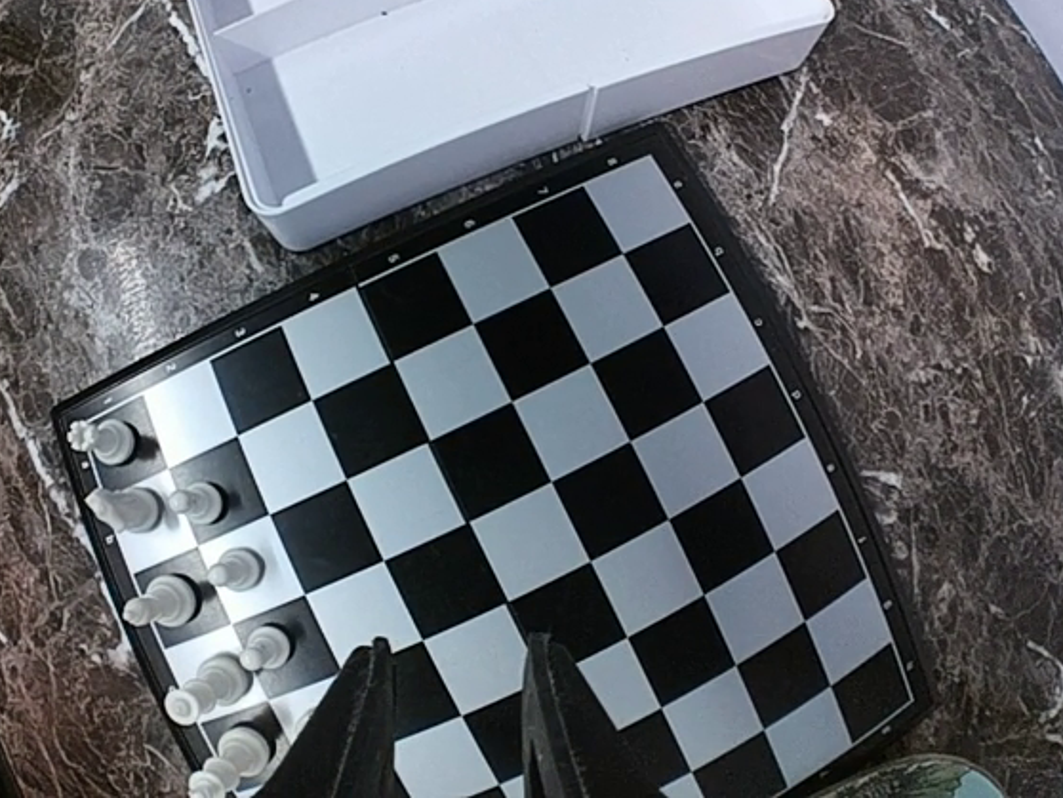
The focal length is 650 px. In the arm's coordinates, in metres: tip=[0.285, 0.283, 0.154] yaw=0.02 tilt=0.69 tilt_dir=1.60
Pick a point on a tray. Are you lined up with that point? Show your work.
Tray: pixel (494, 37)
Where the gripper would land if lowered vertically: (465, 580)
Offset right in the image ≈ 0.016 m
Offset up in the image ≈ 0.232 m
Image right, in the arm's axes = (cos(yaw), sin(yaw)) = (cos(0.02), sin(0.02)) = (1.000, 0.020)
Image up, in the arm's axes = (-sin(yaw), cos(yaw)) = (-0.020, 1.000)
Move = offset right * image right + offset up * image up = 0.016 * (1.000, 0.020) + 0.232 * (-0.020, 1.000) = (0.011, 0.232) m
Goal = tip + move = (0.285, 0.283) + (0.011, 0.232) = (0.296, 0.515) m
Distance to move = sqrt(0.011^2 + 0.232^2) = 0.232 m
Lined up (within 0.02 m)? 0.232 >= 0.02, so no
